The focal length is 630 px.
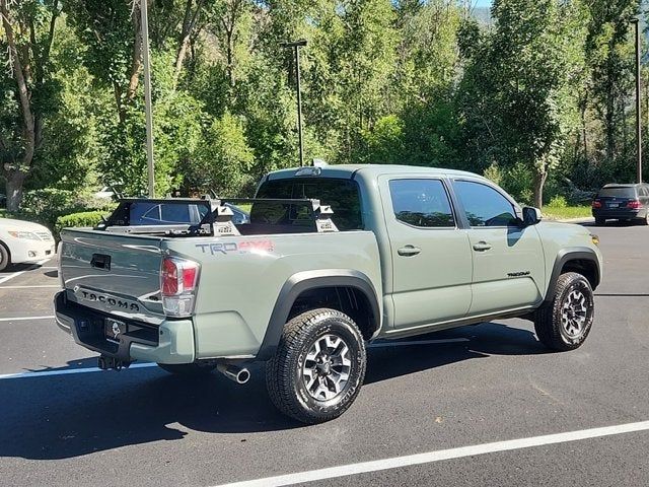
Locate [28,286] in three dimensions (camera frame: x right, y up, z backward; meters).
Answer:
(-5.32, -0.78, -11.40)

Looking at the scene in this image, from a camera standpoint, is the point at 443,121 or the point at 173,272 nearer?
the point at 173,272

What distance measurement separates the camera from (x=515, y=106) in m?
27.5

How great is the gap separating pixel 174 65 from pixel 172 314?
24218mm

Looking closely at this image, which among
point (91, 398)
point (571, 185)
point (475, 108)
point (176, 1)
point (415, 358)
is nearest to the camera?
point (91, 398)

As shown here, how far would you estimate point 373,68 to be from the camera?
40219 mm

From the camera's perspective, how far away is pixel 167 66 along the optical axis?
2125 centimetres

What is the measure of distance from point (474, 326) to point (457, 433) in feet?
12.1

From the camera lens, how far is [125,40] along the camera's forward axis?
20.6m

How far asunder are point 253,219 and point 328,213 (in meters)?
1.21

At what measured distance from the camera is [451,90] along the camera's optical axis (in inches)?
1555

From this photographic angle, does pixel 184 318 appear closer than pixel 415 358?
Yes

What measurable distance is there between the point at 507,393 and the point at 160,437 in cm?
278

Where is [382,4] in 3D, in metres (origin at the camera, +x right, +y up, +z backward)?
(3.80, 15.56, -41.31)

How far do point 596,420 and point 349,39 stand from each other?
38174mm

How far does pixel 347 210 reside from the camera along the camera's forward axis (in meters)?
5.24

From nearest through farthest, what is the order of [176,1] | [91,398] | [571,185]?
[91,398] < [176,1] < [571,185]

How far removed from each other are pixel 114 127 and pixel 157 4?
19.6 feet

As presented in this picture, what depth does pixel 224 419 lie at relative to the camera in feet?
15.6

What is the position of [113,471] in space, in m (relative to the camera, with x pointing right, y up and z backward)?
(-1.29, -1.39, -3.86)

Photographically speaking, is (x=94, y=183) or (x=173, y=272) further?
(x=94, y=183)

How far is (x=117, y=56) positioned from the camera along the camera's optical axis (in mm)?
20516

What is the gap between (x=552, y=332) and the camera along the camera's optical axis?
635cm
